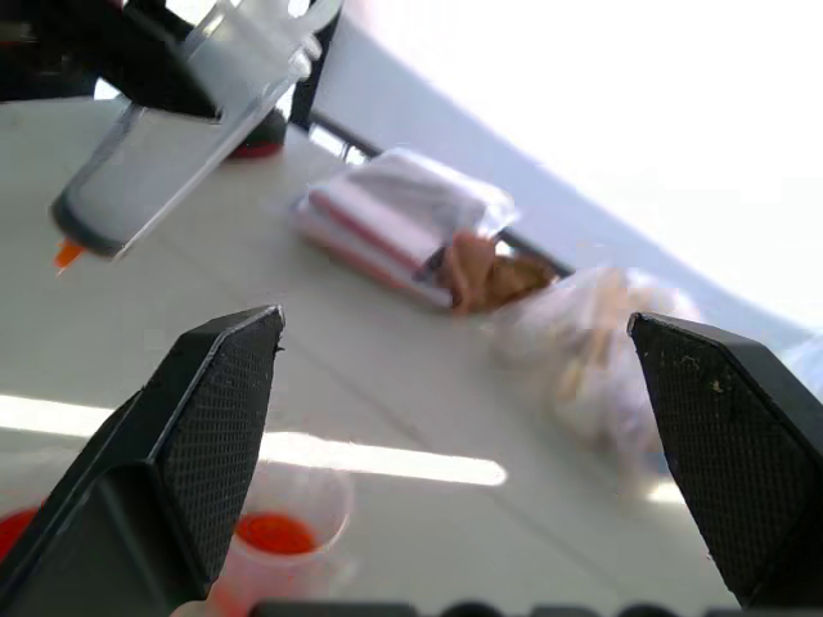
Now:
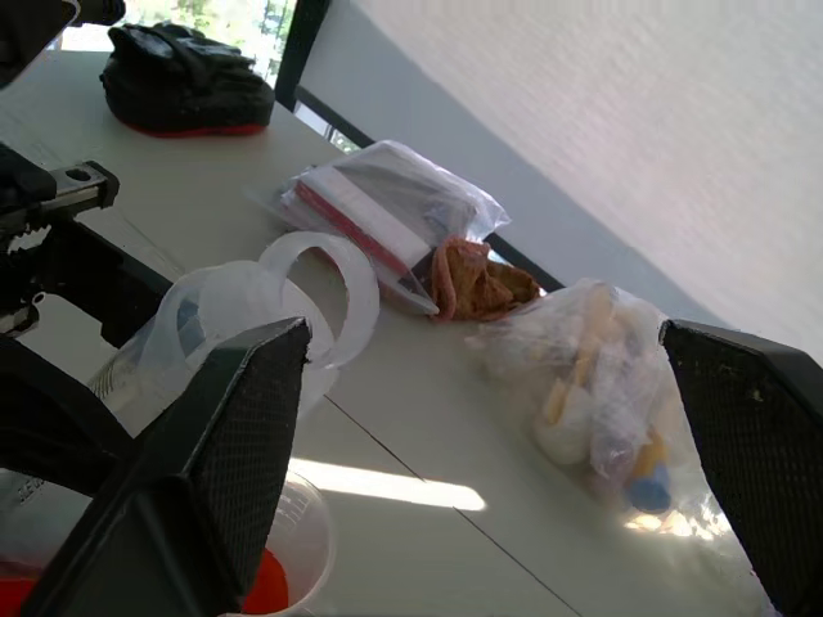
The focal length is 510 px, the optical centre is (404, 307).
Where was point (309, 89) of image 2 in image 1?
[323, 110]
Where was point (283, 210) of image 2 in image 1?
[299, 219]
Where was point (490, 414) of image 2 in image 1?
[508, 396]
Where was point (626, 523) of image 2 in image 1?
[647, 491]
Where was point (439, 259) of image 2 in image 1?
[449, 254]
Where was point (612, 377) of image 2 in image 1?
[627, 353]
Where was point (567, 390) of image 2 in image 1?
[582, 368]
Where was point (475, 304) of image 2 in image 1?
[488, 293]
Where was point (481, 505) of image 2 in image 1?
[502, 480]
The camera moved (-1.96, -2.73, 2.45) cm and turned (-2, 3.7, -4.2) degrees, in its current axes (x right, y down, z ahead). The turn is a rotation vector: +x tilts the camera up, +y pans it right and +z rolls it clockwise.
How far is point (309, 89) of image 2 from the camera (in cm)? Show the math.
Match in image 1: (323, 110)
Lens distortion: small
Without the rotation = (323, 110) rotated by (2, -3.7, 4.2) degrees = (303, 80)
Shift in y = 80 − 89 = -9 px, too small to triangulate
Depth ≈ 112.2 cm
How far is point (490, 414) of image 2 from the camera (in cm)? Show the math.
Match in image 1: (508, 396)
Lens distortion: small
Without the rotation = (508, 396) rotated by (2, -3.7, 4.2) degrees = (468, 383)
Shift in y = 383 − 414 = -31 px
Pixels from centre = 383 − 307 = 76 px
Depth = (focal length × move down − pixels from centre × move ahead) ÷ shift = (510 × (-2.73) − 76 × 2.45) ÷ (-31) = (-1392.3 − 186.2) ÷ (-31) = -1578.5 ÷ (-31) = 50.9 cm
